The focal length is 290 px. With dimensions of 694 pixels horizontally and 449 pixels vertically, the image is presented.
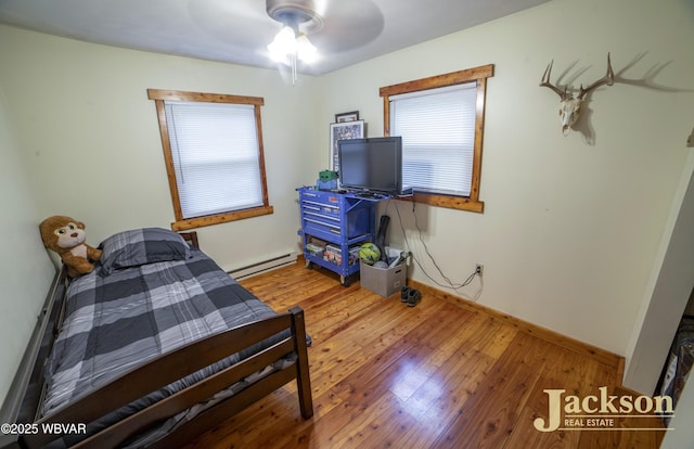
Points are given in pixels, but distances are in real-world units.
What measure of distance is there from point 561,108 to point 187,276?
2.79 m

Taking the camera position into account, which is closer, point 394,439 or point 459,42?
point 394,439

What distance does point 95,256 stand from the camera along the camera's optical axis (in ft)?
7.47

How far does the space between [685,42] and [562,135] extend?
636mm

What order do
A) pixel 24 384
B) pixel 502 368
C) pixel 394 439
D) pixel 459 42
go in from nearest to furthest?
1. pixel 24 384
2. pixel 394 439
3. pixel 502 368
4. pixel 459 42

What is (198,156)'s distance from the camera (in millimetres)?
2918

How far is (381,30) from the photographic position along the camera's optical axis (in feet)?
7.18

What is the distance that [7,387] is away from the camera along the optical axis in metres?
1.07

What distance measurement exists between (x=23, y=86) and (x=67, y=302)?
1.60 metres

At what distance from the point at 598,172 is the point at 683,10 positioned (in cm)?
86

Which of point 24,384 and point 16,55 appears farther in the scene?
point 16,55

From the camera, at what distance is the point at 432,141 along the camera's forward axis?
2656 millimetres

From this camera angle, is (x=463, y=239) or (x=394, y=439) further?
(x=463, y=239)

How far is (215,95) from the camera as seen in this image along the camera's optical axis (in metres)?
2.88

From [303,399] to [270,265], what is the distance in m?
2.16

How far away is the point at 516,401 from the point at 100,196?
3446 mm

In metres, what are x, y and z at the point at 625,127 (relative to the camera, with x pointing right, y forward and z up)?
(1.64, 1.69, 0.57)

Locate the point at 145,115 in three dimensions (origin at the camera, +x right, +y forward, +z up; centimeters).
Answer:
(-181, 257, 98)

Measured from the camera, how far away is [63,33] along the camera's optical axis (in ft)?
6.80

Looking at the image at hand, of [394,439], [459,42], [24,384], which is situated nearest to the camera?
[24,384]

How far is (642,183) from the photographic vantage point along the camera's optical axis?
1692 millimetres

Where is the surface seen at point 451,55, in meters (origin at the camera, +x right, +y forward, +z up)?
(0.86, 2.35, 1.38)

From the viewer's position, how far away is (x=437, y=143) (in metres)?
2.62
